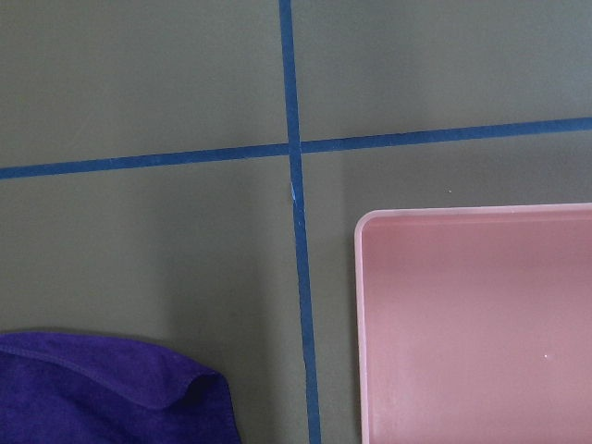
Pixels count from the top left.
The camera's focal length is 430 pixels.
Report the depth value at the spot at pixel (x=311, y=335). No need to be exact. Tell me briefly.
The distance between the lens and the spot at pixel (x=311, y=335) is 14 inches.
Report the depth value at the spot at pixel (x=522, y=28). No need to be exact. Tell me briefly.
The distance between the lens and the spot at pixel (x=522, y=28) is 14 inches.
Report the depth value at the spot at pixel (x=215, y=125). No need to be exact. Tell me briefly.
The distance between the lens and the spot at pixel (x=215, y=125) is 15 inches.
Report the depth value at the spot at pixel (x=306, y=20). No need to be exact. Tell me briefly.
The distance between the lens and the spot at pixel (x=306, y=20) is 14 inches.
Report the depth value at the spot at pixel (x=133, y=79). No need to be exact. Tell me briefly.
The distance between the lens and the spot at pixel (x=133, y=79) is 15 inches.
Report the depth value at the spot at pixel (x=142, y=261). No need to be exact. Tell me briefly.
The distance between the lens and the spot at pixel (x=142, y=261) is 15 inches.
